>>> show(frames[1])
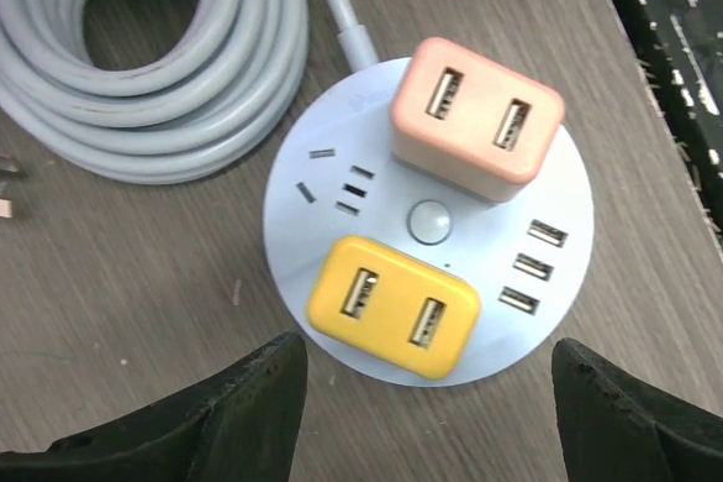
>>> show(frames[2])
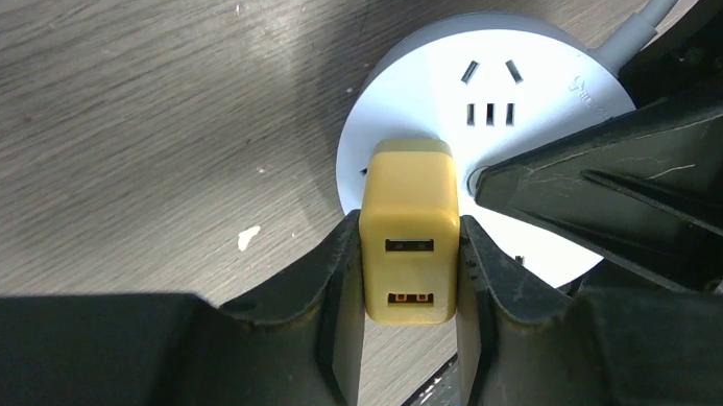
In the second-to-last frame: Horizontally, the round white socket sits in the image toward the right.
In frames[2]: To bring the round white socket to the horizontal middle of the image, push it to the left.
